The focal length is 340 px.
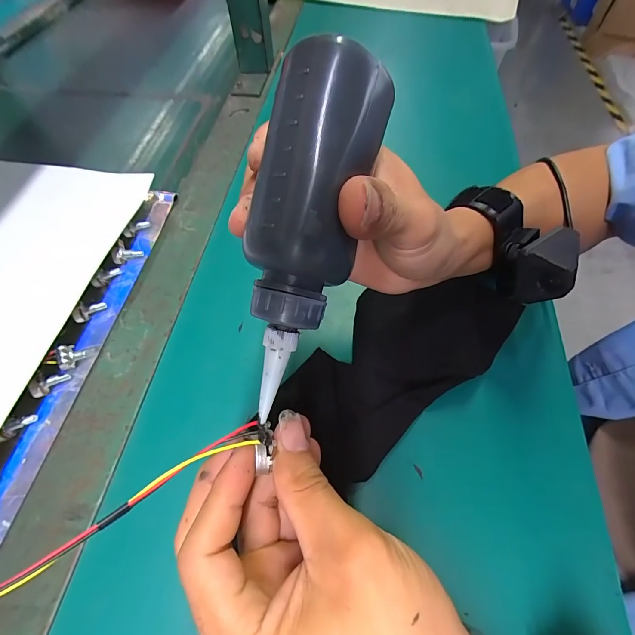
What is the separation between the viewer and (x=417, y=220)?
0.148 meters

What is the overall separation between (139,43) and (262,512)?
0.978 meters

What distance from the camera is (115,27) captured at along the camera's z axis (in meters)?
0.733

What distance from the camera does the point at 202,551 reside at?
0.117 m

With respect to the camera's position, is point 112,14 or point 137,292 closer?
point 137,292

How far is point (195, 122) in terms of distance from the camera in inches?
17.44

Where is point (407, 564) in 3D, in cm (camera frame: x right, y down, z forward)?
(3.2, 8.7, 12.1)

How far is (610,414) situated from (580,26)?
253.5cm

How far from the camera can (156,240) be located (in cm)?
32.9

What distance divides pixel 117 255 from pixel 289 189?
0.840ft

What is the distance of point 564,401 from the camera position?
24.9cm

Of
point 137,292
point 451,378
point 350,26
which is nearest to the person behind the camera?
point 451,378

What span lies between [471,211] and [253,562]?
221mm

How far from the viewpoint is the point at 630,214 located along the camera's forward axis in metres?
0.254

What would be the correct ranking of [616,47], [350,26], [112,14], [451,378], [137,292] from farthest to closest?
1. [616,47]
2. [112,14]
3. [350,26]
4. [137,292]
5. [451,378]

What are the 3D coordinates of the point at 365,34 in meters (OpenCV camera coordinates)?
(0.082, -0.482, 0.587)

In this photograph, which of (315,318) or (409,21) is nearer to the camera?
(315,318)

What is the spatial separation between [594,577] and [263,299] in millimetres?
244

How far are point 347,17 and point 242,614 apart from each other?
0.818 metres

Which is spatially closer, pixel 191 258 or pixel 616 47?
pixel 191 258

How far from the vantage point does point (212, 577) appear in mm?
113

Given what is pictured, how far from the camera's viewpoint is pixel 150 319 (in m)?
0.283

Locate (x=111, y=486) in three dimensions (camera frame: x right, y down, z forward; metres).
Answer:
(-0.131, 0.107, 0.218)
